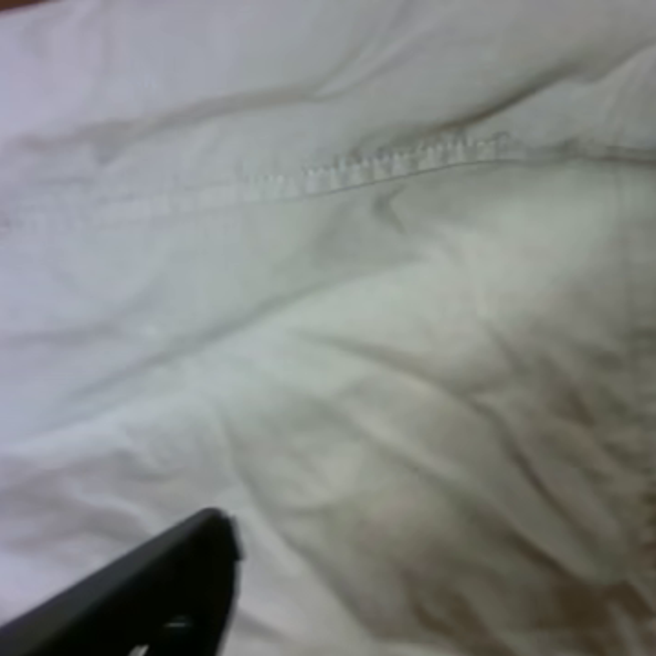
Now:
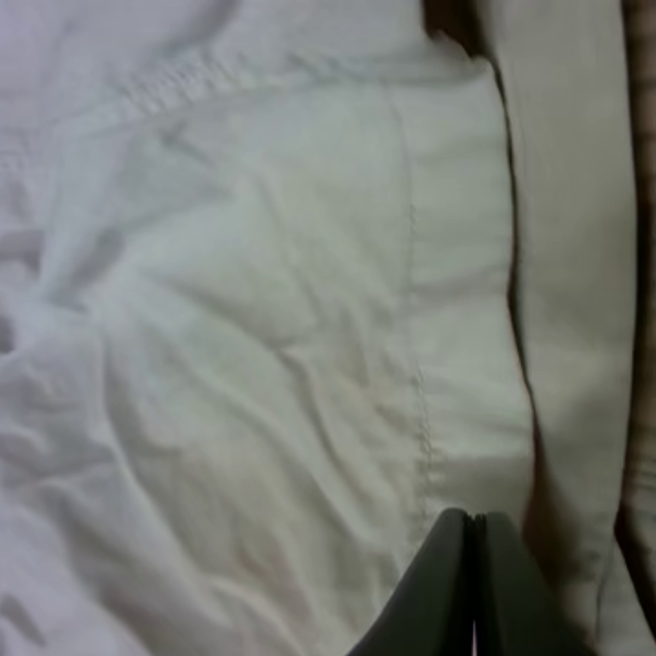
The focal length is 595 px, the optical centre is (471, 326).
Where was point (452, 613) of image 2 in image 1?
on the gripper
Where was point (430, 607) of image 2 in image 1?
on the gripper
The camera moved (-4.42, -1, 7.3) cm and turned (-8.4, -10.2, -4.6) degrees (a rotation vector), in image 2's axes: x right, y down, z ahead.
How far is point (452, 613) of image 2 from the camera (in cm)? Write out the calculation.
Same point in image 1: it moves with the camera, so can't triangulate
Depth ≈ 6.5 cm
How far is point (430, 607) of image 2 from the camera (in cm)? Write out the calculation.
Same point in image 1: it moves with the camera, so can't triangulate
Depth ≈ 6.3 cm
